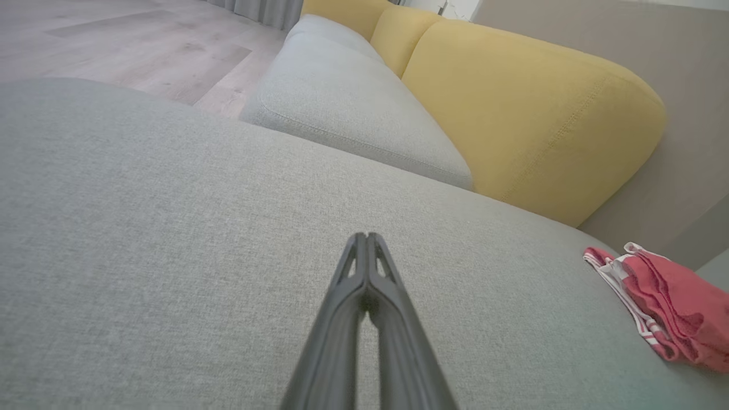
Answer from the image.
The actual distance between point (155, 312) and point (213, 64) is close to 176.5 cm.
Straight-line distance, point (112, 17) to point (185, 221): 217.1 cm.
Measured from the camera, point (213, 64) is 149.6 cm away.
